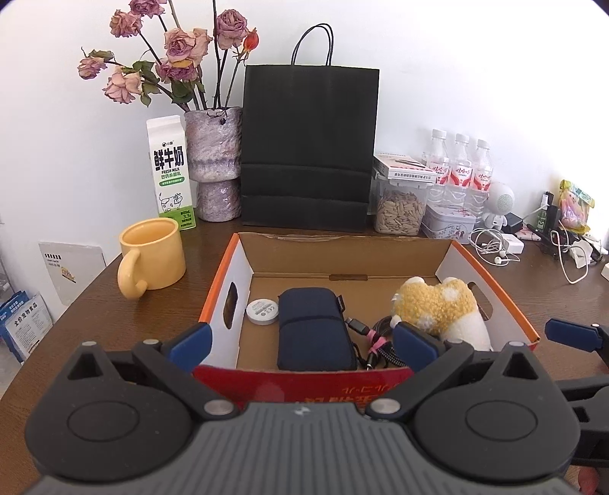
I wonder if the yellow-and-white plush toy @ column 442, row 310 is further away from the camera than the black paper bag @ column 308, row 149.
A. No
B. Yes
A
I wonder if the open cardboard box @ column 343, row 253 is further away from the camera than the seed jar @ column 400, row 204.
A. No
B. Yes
A
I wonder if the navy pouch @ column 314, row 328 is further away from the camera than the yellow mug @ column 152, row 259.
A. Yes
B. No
B
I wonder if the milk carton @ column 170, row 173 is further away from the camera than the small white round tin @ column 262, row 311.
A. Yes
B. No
A
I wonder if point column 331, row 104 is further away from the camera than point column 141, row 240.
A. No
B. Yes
B
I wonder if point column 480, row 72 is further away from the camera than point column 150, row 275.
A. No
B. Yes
B
